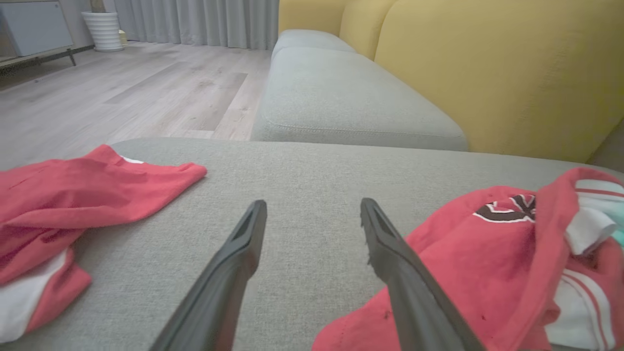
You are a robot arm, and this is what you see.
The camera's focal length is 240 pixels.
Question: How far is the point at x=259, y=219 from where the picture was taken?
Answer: I'd say 95 mm.

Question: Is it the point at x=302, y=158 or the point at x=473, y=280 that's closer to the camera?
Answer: The nearer one is the point at x=473, y=280.

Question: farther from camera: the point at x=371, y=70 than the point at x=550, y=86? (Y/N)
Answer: Y.

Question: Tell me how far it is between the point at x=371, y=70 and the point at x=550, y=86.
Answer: 617 mm or so.

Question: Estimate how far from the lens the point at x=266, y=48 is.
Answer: About 3305 mm.

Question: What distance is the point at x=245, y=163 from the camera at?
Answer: It's roughly 328 mm from the lens.

